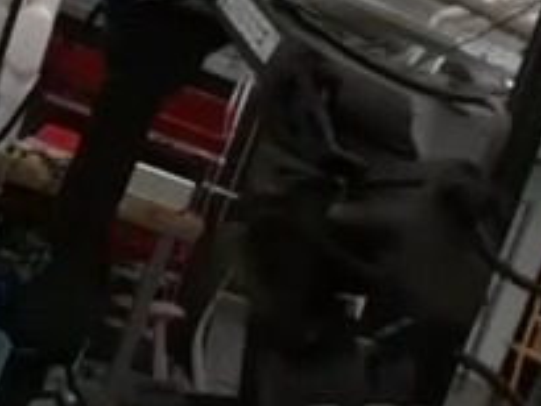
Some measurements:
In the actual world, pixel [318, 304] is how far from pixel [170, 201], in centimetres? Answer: 223.7 cm
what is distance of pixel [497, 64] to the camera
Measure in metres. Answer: 4.921 m
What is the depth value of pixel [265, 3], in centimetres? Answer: 54.3 cm
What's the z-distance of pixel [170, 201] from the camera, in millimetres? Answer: 2646 mm
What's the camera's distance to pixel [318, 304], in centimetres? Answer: 43.4 cm
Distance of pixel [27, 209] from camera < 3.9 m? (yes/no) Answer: yes
